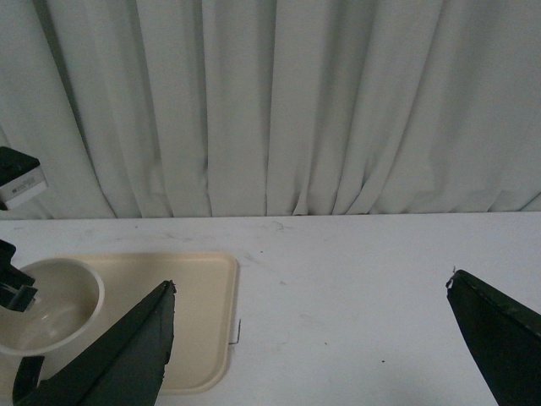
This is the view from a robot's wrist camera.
From the surface at 20,17 to the surface at 492,307 it is 56 cm.
Of the surface at 492,307 and the surface at 425,155, the one with the larger depth is the surface at 425,155.
The camera is separated from the surface at 20,17 by 42 cm.
From the viewpoint of this photo, the surface at 87,382 is 6 cm away.
The surface at 11,72 has a depth from the camera of 45 cm.
The surface at 425,155 lies at a distance from the surface at 87,382 of about 56 cm.
The distance of the surface at 83,217 from the surface at 419,30 is about 61 cm.
